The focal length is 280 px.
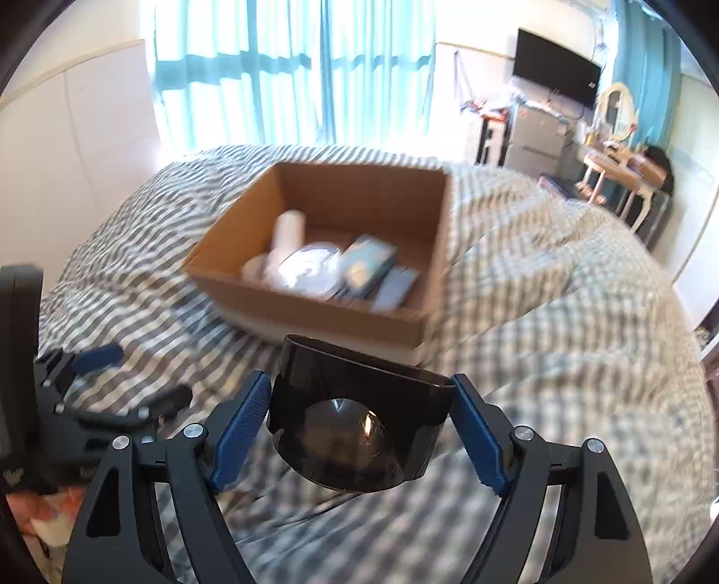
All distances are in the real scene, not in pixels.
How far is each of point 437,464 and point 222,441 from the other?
0.15m

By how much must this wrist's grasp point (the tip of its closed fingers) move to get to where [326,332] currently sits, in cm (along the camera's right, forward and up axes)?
(-2.7, 8.4, 1.3)

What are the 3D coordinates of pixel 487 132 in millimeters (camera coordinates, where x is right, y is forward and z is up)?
(812, 1384, 1077)

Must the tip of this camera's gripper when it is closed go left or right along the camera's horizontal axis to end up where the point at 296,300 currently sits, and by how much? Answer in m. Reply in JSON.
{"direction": "left", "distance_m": 0.045}

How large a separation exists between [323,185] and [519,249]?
0.28 m

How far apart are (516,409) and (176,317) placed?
0.33 metres

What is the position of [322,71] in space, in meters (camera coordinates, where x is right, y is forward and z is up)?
(-0.296, 1.630, 1.840)

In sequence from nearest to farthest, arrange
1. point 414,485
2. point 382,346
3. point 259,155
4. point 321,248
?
1. point 414,485
2. point 382,346
3. point 321,248
4. point 259,155

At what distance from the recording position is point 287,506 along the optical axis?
0.559ft

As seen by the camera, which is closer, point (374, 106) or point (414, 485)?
point (414, 485)

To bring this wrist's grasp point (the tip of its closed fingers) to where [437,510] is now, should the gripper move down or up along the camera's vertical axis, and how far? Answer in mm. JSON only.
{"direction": "down", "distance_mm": 85}

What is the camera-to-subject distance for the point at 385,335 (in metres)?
0.19

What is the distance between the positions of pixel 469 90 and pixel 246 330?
222.4cm

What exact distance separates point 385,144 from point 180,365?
94.33 inches

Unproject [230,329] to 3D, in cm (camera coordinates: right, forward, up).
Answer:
(-14.5, 28.7, -3.1)

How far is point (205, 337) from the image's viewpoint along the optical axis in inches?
10.62

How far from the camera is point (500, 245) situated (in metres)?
0.34

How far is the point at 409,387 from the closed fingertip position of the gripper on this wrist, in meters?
0.04

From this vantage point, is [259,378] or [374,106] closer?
[259,378]

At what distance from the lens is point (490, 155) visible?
1491mm

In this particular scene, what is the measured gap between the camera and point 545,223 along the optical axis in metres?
0.40

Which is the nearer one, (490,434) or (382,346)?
(490,434)

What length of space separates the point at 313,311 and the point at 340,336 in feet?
0.11

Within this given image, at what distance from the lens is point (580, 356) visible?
0.18m

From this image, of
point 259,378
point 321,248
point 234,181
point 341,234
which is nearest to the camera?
point 259,378

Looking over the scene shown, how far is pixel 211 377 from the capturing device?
23.6cm

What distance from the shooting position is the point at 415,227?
331 mm
